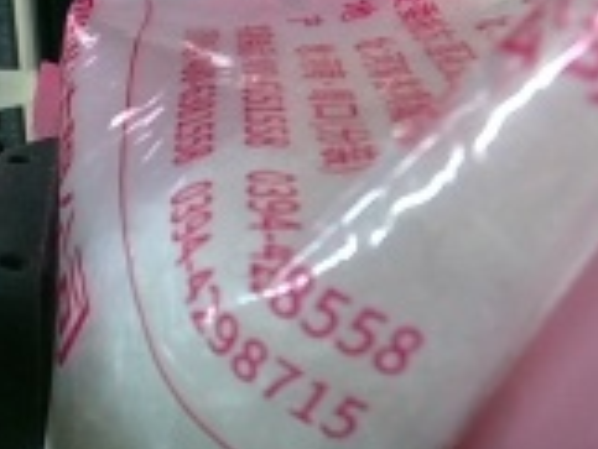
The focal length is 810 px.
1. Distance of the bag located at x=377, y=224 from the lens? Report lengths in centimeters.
6.8 centimeters
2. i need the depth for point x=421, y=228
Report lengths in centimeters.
6.7 centimeters
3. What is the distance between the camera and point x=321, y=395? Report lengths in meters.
0.069 meters
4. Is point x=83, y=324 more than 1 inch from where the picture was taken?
yes
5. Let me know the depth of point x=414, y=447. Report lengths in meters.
0.069 meters
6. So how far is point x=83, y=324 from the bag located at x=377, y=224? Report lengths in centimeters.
3.1 centimeters
